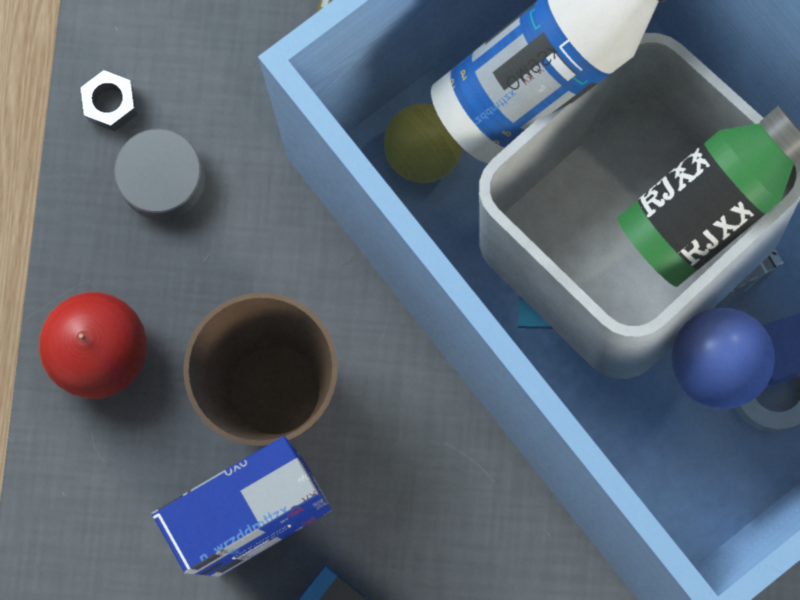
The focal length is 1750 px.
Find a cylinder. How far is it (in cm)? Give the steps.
Pixel: (159, 174)
Opposite edges: (134, 136), (185, 212)
Size in the image = √((185 - 134)² + (212 - 136)²) = 92 px
Real size ≈ 5.8 cm
Depth = focal length × real size / size in the image = 1750 × 5.8 / 92 = 110.3 cm
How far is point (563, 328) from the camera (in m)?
1.002
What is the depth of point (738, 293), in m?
1.099
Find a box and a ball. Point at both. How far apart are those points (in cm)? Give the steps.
Box: at (242, 510), depth ≈ 93.7 cm
Ball: at (723, 358), depth ≈ 94.9 cm
Difference across the image ≈ 27.3 cm
Depth difference = 94.9 - 93.7 = 1.2 cm
Distance = √(difference across the image² + depth difference²) = √(27.3² + 1.2²) = 27.3 cm
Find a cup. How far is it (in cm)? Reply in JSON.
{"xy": [260, 368], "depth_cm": 111.9}
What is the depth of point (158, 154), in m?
1.123
